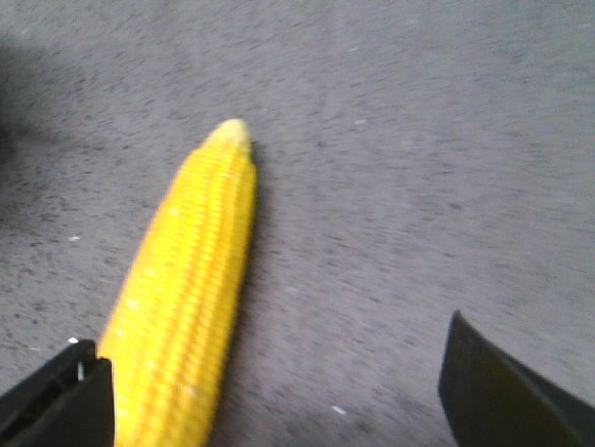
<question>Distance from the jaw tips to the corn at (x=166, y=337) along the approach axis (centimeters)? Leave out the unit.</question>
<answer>7.2</answer>
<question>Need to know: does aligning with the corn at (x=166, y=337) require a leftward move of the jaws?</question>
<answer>yes</answer>
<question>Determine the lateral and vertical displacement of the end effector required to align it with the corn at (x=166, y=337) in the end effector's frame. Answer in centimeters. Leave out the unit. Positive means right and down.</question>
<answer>-4.2, 3.6</answer>
